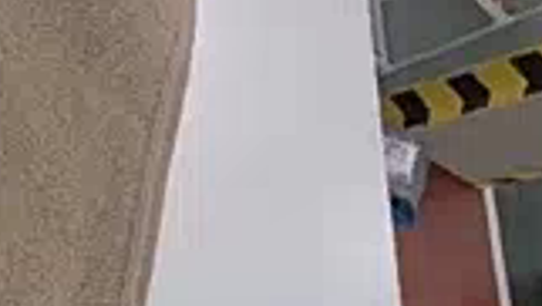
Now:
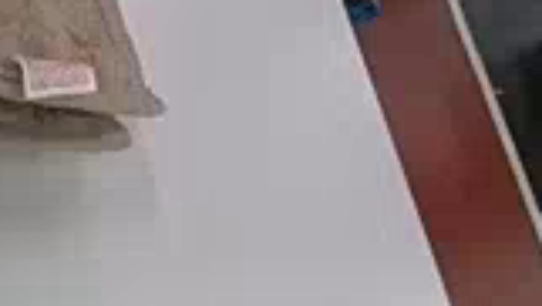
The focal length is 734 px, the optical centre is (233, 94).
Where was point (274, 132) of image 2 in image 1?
out of view
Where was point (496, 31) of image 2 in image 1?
[527, 251]
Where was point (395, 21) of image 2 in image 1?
[428, 223]
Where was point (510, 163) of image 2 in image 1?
out of view
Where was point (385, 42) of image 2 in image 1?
[415, 245]
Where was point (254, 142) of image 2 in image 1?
out of view
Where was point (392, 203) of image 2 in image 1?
out of view
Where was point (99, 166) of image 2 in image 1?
out of view
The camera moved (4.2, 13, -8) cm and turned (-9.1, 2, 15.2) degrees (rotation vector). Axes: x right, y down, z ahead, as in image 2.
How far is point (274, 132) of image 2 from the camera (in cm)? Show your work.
In image 1: out of view, so can't triangulate
Estimated depth ~ 37.3 cm
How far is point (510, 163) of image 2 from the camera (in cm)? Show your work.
In image 1: out of view, so can't triangulate
Estimated depth ~ 280.8 cm
